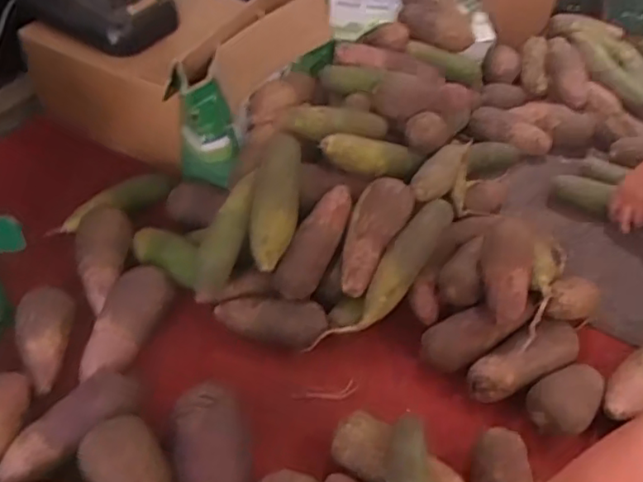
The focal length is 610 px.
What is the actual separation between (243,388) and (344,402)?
0.135 metres

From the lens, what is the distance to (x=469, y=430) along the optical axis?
31.07 inches

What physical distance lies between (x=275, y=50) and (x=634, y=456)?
0.978m

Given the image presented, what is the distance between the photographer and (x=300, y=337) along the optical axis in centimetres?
82.3

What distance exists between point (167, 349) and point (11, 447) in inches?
8.13

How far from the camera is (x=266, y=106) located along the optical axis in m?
1.018

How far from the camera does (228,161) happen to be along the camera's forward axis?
957mm

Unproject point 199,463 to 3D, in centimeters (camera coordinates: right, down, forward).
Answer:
(-13.3, 24.2, 66.7)

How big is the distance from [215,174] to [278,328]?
0.287 m

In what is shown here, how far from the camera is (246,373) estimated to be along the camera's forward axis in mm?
821

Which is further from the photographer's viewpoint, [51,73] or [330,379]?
[51,73]

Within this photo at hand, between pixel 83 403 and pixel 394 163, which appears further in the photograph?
pixel 394 163

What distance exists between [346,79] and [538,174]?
438 mm

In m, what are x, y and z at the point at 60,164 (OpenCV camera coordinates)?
(-0.504, -0.148, 1.185)

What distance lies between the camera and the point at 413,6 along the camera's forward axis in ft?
4.075

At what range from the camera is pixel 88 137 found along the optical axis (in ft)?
3.732

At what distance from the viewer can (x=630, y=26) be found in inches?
59.99

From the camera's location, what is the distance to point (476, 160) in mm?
1175

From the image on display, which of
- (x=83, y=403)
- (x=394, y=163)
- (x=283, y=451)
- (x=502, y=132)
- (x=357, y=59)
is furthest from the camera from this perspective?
(x=502, y=132)

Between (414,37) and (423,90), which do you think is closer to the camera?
(423,90)

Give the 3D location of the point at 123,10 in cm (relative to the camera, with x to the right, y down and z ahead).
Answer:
(-34.3, -40.0, 106.0)

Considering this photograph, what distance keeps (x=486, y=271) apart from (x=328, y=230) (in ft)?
0.733

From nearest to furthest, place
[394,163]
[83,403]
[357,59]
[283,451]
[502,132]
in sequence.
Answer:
[83,403] < [283,451] < [394,163] < [357,59] < [502,132]
